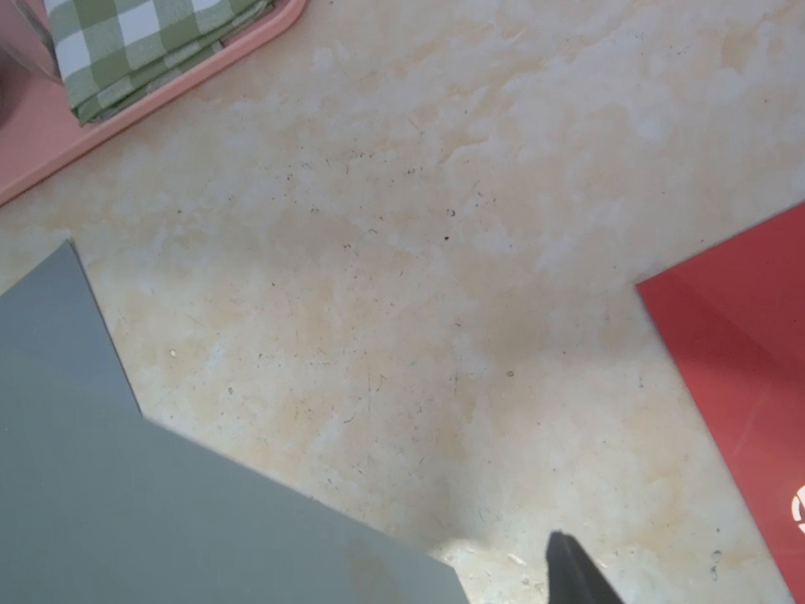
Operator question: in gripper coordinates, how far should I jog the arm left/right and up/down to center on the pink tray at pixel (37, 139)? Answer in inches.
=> It's 10.7 inches left and 2.2 inches up in the gripper's frame.
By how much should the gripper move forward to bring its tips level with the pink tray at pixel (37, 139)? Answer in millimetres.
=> Around 231 millimetres forward.
